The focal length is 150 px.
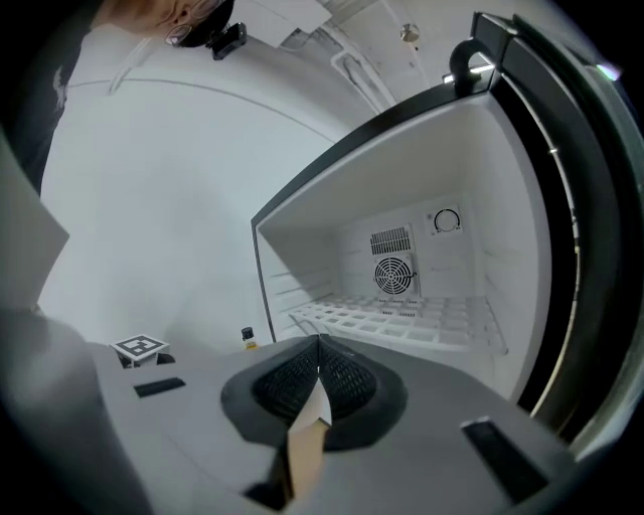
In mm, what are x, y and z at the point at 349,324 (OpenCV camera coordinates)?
(41, 99, 214)

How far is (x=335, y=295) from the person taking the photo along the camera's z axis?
408 mm

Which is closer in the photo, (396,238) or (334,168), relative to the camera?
(334,168)

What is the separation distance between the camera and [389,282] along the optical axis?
0.30 metres

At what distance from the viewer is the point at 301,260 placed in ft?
1.16

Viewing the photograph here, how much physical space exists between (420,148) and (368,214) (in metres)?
0.21

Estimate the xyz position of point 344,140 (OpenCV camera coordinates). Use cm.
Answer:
(2.1, -11.3, 12.3)

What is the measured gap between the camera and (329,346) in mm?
93

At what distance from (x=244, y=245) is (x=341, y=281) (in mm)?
407

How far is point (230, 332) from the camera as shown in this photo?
1.571 ft

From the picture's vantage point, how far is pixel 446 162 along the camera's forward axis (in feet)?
0.38

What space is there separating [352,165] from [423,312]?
21.9cm

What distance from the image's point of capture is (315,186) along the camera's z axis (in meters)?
0.17

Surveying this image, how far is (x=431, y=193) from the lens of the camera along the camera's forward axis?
206 millimetres

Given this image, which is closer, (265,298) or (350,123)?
(265,298)

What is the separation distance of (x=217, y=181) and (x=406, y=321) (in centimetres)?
72.8

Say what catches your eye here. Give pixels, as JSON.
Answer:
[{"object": "wire shelf", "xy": [403, 315]}]

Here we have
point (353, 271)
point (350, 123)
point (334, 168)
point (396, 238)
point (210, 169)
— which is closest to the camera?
point (334, 168)
